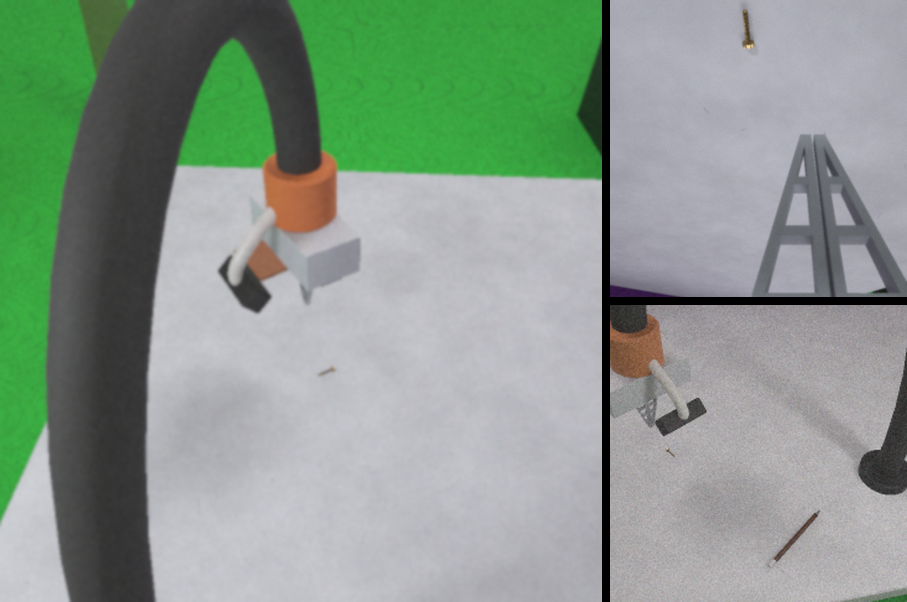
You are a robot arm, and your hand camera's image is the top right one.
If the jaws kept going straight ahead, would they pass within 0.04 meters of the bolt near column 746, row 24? Yep
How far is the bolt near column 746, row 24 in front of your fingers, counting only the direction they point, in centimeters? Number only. 8.9
